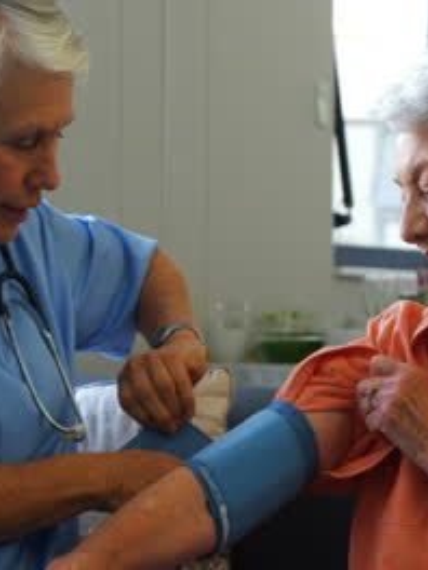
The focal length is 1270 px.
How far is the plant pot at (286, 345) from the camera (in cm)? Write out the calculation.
Edge pixels: (257, 345), (323, 345)
Actual span ≈ 20.9 cm
Apparent span = 323 − 257 = 66 px
Depth = focal length × actual span ÷ apparent span = 1270 × 20.9 ÷ 66 = 402.2 cm
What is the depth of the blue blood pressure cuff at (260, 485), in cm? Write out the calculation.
Edge pixels: (207, 505), (311, 426)
Actual span ≈ 16.1 cm
Apparent span = √((311 − 207)² + (505 − 426)²) = 131 px
Depth = focal length × actual span ÷ apparent span = 1270 × 16.1 ÷ 131 = 156.1 cm
